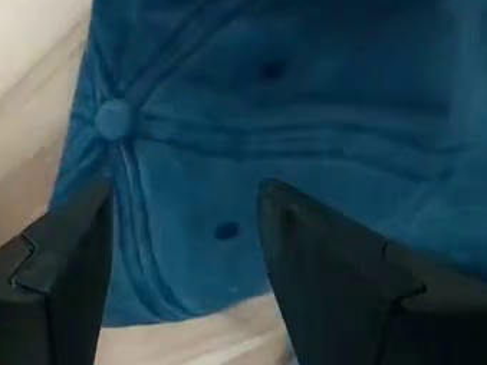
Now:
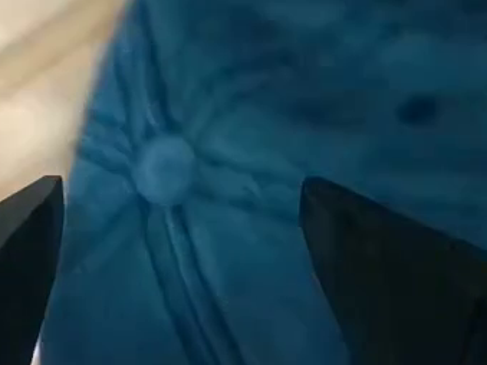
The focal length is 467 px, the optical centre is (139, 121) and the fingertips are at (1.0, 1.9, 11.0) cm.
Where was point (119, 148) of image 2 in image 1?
[88, 107]
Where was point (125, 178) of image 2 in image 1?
[91, 125]
